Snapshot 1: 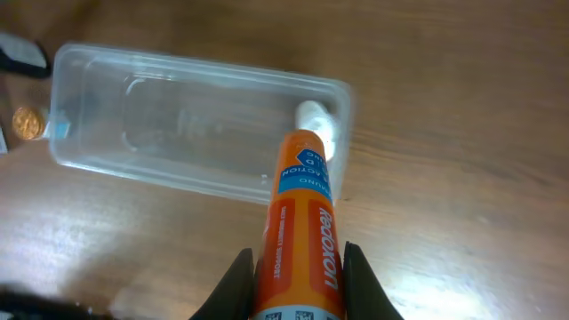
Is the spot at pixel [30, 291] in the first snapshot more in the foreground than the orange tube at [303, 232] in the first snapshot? No.
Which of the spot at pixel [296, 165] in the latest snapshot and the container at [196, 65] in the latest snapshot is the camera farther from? The container at [196, 65] in the latest snapshot.
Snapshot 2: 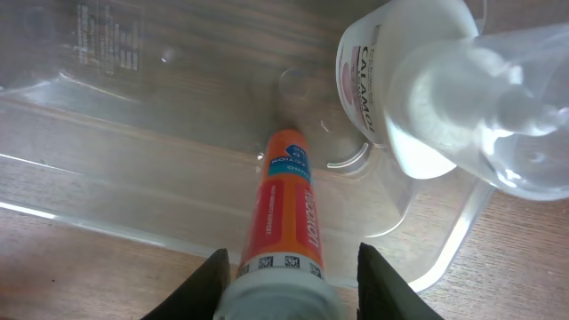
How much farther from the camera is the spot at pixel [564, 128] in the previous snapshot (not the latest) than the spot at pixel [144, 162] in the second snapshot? 13.2 cm.
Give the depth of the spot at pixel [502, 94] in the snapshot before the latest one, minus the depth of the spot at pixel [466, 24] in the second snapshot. 27.0 cm.
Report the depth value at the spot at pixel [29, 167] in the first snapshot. 43.4 cm.
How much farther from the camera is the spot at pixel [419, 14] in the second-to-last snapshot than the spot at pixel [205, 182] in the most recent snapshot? 13.8 cm.
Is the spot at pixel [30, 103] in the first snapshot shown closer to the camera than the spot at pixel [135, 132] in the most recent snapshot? No.
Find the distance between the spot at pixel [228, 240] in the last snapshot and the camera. 23.3 cm.
